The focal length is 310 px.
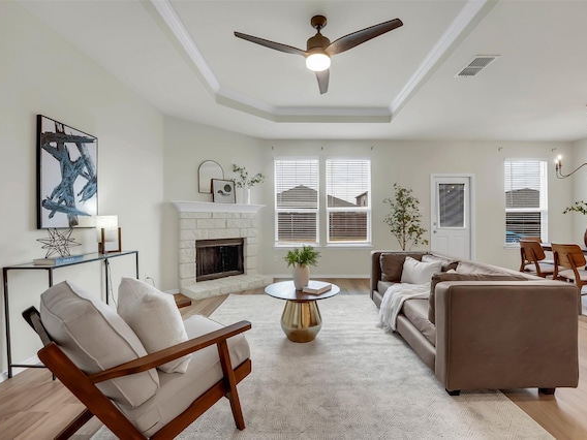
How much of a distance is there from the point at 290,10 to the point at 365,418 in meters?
3.10

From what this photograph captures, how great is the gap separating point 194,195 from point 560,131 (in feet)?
21.3

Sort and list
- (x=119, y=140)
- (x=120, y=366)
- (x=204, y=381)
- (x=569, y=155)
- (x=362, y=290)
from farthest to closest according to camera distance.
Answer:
1. (x=569, y=155)
2. (x=362, y=290)
3. (x=119, y=140)
4. (x=204, y=381)
5. (x=120, y=366)

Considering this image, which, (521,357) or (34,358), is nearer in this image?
(521,357)

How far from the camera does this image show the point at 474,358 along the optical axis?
6.15 feet

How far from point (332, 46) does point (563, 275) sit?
13.0 ft

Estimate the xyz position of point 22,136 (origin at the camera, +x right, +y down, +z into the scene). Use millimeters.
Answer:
(-2091, -643, 2457)

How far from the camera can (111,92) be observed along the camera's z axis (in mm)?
3535

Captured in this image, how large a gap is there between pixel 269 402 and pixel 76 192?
2598 millimetres

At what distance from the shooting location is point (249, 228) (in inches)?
221

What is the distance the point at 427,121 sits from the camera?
485 cm

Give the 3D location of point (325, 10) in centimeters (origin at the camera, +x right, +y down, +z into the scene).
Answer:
(27, -180, 263)

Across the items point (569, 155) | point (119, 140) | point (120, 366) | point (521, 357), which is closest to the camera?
point (120, 366)

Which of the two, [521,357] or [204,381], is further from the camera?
[521,357]

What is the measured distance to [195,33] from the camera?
3001 mm

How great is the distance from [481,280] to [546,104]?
369 centimetres

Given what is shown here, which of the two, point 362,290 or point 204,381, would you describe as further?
point 362,290

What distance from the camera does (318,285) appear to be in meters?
3.02

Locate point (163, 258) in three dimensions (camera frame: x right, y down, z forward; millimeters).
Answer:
(-1957, 588, 4735)

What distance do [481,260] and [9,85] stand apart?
23.5 ft

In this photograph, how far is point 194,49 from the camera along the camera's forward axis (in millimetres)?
3269

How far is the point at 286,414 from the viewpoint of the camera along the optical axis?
5.96 ft

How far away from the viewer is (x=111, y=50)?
3015 mm
